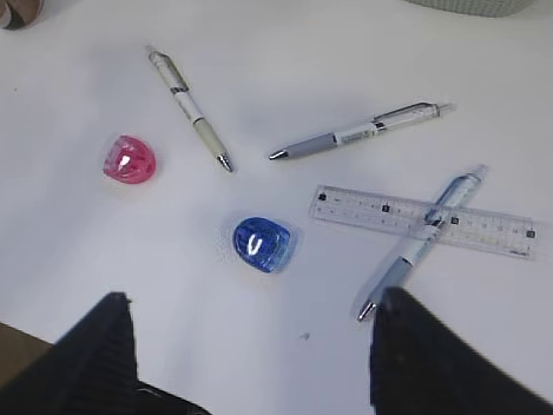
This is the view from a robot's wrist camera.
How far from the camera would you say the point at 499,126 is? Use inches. 17.8
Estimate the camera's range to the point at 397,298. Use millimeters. 113
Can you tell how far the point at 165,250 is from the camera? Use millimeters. 467
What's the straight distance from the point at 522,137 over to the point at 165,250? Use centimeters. 29.1
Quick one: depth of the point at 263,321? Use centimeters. 43.9
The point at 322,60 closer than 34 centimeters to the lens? No
